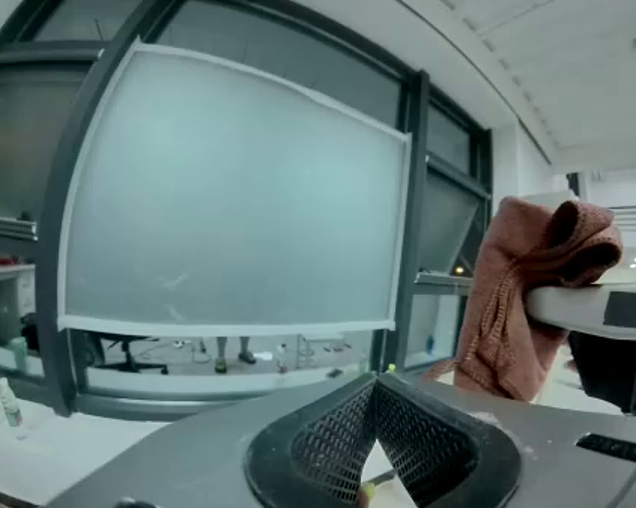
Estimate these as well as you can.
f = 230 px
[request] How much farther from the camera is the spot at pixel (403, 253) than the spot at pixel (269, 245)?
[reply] Around 0.21 metres.
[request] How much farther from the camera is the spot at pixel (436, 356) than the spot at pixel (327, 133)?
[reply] Around 0.53 metres.
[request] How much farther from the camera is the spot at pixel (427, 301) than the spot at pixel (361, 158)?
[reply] Around 0.45 metres.
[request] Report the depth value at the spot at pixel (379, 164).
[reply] Around 1.25 metres.
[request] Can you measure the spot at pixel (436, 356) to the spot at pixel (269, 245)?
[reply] Around 1.64 metres.
